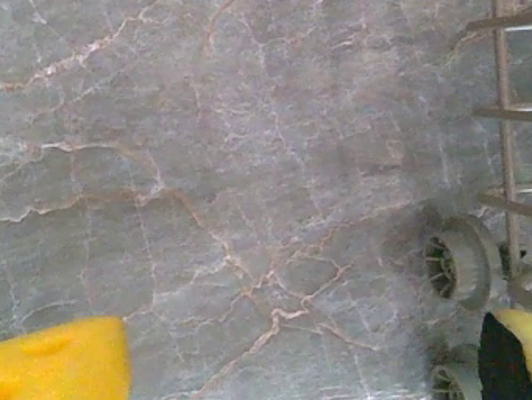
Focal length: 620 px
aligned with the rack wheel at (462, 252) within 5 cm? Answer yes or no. No.
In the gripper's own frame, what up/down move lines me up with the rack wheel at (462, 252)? Down by 7.0 cm.
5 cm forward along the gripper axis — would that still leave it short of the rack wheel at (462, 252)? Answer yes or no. Yes.
